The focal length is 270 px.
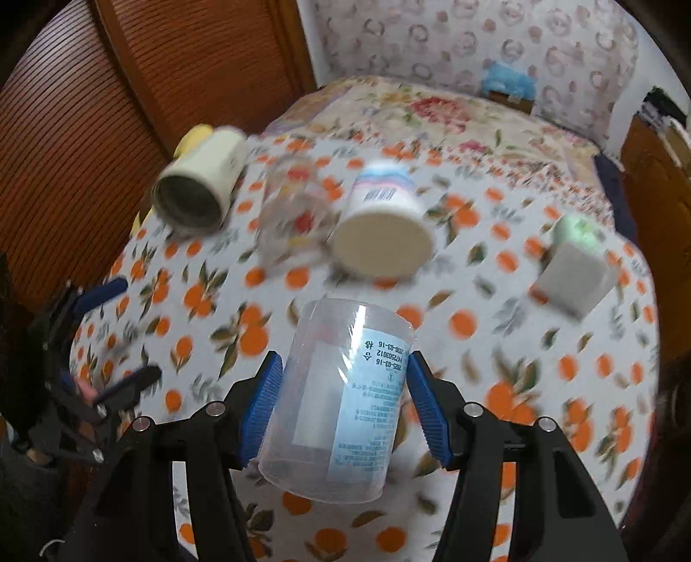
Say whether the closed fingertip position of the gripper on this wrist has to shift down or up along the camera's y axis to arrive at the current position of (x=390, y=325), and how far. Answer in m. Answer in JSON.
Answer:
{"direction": "up", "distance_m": 0.023}

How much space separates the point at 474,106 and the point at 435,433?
1290 millimetres

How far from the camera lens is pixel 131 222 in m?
0.640

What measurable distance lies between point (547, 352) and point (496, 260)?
3.58 inches

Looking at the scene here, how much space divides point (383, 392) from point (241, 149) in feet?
1.052

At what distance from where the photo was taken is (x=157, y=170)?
66.0 centimetres

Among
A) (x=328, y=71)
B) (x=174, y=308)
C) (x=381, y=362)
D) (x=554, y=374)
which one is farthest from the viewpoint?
(x=328, y=71)

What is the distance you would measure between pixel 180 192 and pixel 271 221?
18.3 cm

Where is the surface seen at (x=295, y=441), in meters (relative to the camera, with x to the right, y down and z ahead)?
(-0.018, 0.056, 0.088)

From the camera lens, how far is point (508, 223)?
218mm

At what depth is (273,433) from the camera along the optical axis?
3.74 inches

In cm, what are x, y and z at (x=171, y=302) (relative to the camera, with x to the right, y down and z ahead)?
(-17.8, 1.1, 23.4)

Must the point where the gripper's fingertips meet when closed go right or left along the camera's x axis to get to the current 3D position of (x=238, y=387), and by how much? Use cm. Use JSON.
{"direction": "left", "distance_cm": 4.1}

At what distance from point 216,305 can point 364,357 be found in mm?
175

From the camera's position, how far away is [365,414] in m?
0.092

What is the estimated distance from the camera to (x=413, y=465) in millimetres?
141

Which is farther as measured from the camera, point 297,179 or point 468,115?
point 468,115

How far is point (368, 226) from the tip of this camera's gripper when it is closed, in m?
0.088

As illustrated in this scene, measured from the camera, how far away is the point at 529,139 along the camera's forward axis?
0.721 m

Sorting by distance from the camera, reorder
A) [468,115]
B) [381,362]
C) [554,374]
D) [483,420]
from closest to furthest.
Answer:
1. [483,420]
2. [381,362]
3. [554,374]
4. [468,115]

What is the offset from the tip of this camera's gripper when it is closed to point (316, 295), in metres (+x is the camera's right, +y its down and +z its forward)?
(-0.023, -0.034, 0.083)

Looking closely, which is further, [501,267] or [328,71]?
[328,71]

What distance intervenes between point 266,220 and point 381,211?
0.085 m

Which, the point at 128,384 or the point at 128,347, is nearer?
the point at 128,384

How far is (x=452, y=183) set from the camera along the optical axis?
25.3cm

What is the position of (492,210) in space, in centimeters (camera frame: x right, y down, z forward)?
(14.9, -8.2, 22.8)

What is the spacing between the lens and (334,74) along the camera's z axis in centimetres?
165.9
